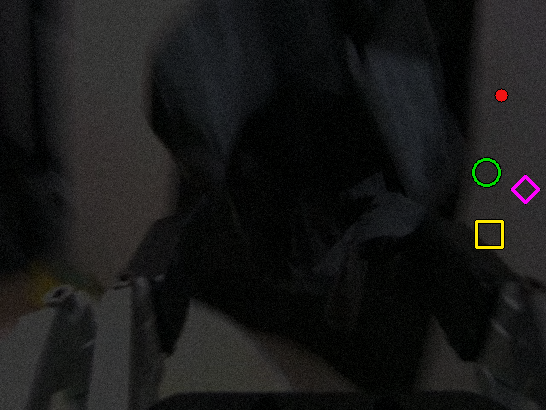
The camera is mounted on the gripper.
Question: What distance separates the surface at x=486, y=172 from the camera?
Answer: 0.279 m.

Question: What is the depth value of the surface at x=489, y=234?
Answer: 0.279 m.

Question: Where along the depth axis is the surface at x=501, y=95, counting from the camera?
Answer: 0.274 m.

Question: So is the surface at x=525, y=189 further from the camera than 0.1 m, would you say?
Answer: Yep.

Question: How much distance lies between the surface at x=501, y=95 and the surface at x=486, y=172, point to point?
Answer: 0.058 m.

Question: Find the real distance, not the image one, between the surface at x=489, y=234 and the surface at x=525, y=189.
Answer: 0.043 m.

